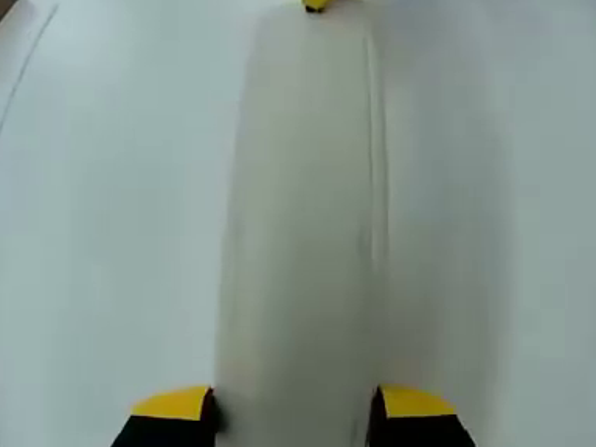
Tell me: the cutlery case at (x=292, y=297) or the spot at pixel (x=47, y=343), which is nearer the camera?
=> the cutlery case at (x=292, y=297)
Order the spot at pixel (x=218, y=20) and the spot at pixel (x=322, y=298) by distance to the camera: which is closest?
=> the spot at pixel (x=322, y=298)
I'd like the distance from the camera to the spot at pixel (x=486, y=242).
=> 12.4 centimetres
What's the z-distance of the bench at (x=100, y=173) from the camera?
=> 17.3 centimetres
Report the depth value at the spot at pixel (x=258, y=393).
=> 9.4 centimetres
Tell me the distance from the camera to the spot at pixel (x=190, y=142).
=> 16.2 centimetres
